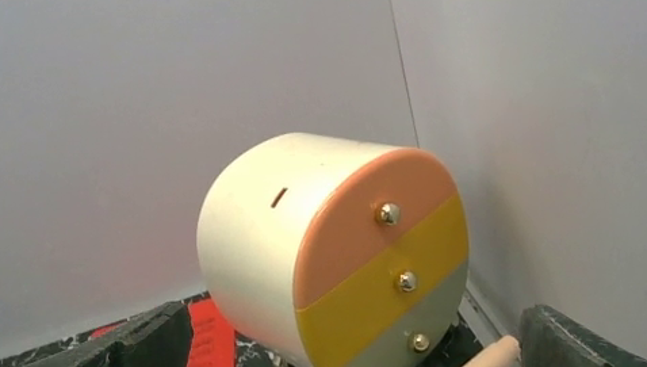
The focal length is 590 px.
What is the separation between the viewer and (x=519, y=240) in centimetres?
56.2

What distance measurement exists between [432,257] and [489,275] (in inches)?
5.99

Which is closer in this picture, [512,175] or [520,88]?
[520,88]

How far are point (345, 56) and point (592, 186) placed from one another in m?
0.481

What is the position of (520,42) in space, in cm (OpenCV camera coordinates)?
(15.0, -10.7, 44.6)

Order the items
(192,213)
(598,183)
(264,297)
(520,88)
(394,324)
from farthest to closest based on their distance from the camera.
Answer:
(192,213)
(394,324)
(264,297)
(520,88)
(598,183)

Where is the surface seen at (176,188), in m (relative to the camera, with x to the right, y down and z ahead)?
(-0.201, 0.010, 0.839)

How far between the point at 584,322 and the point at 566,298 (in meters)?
0.030

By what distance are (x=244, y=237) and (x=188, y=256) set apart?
365 mm

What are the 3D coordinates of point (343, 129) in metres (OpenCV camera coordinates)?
(0.030, -0.075, 0.850)

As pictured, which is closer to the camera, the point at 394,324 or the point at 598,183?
the point at 598,183

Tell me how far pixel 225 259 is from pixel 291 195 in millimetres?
100

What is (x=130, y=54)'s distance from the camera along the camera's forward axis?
0.771m

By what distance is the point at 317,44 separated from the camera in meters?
0.804

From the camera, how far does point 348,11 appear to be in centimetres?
79.5

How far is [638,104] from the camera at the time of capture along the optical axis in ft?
1.060

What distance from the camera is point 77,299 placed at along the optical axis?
0.870 metres

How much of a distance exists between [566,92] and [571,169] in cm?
5.7

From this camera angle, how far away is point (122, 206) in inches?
32.91

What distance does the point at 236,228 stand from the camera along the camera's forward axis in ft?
1.811

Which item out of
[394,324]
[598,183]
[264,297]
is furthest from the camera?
[394,324]

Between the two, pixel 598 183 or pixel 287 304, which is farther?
pixel 287 304

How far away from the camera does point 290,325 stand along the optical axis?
1.637ft
